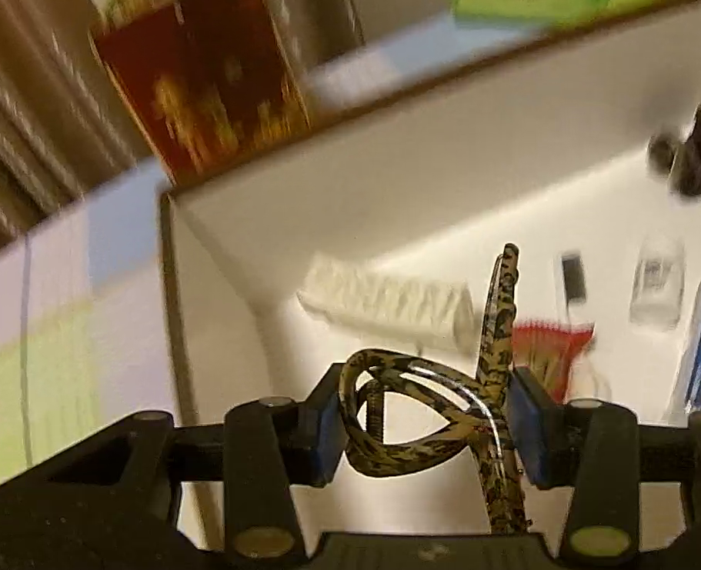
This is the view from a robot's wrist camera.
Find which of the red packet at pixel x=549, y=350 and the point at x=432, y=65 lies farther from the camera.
The point at x=432, y=65
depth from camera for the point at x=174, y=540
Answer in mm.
Approximately 63 mm
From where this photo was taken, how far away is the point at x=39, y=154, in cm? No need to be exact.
Approximately 120 cm
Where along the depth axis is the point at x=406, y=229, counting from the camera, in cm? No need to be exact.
Approximately 33 cm
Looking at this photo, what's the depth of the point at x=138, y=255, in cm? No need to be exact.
Approximately 42 cm
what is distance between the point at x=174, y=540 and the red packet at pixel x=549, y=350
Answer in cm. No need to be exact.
Approximately 23 cm
